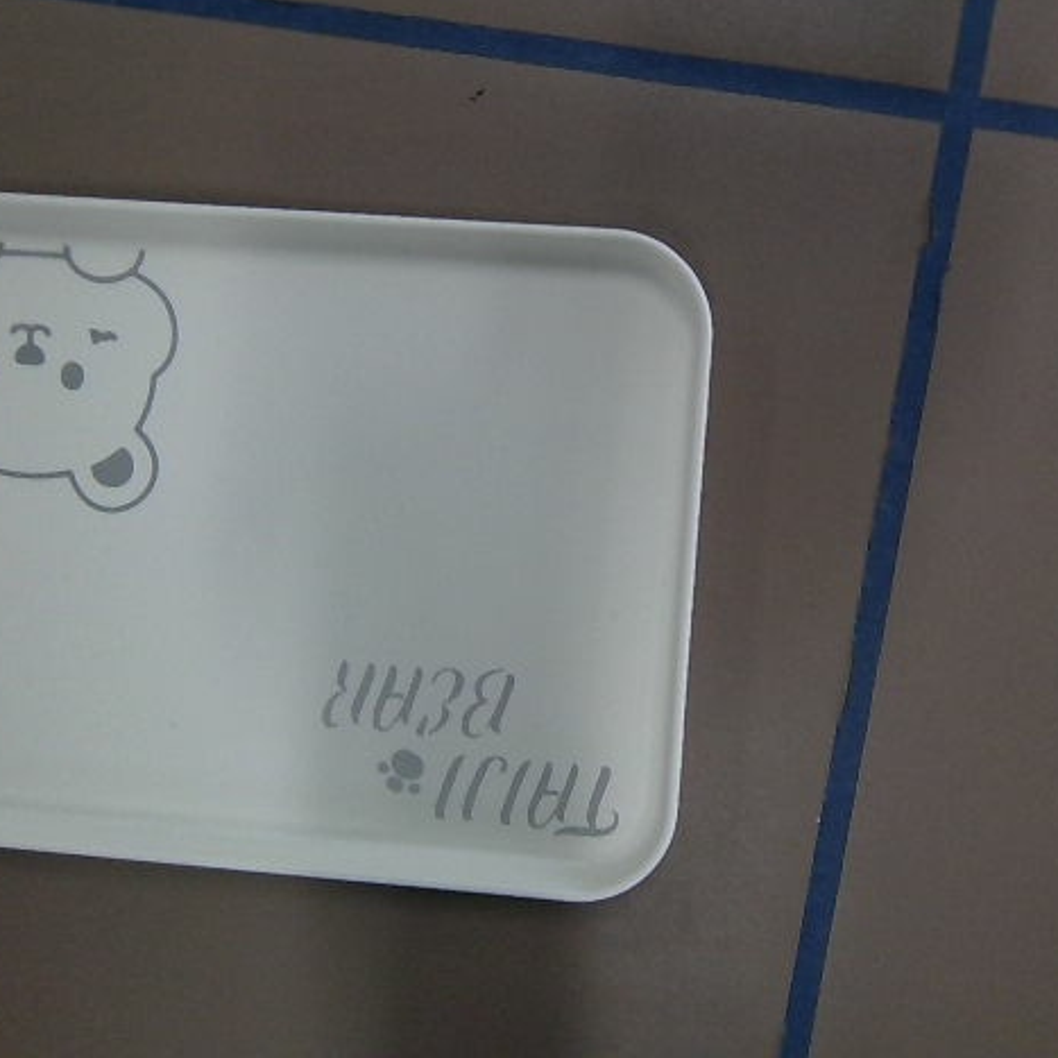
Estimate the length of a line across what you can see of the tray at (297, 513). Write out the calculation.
Actual span ≈ 22.5 cm
Edge pixels: (266, 870), (305, 214)
Span in pixels = √((305 - 266)² + (870 - 214)²) = 657 px
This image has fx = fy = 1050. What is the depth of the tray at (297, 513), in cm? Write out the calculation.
Distance = focal length × actual span / span in pixels = 1050 × 22.5 / 657 = 36.0 cm
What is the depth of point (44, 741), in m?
0.368
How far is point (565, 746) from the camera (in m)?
0.361
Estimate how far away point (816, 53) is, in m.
0.346
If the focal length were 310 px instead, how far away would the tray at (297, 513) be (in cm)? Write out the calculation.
Distance = focal length × actual span / span in pixels = 310 × 22.5 / 657 = 10.6 cm
